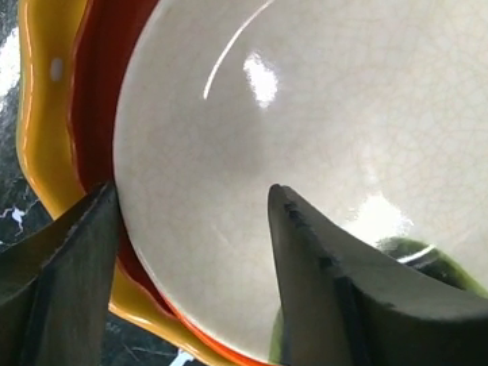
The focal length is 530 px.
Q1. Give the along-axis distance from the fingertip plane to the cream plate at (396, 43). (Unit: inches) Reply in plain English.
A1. The approach-axis offset between the TCP and the cream plate at (396, 43) is 1.3 inches.

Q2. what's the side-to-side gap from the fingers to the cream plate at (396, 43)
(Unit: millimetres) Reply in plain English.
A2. Measured sideways from the fingers, the position of the cream plate at (396, 43) is 56 millimetres right.

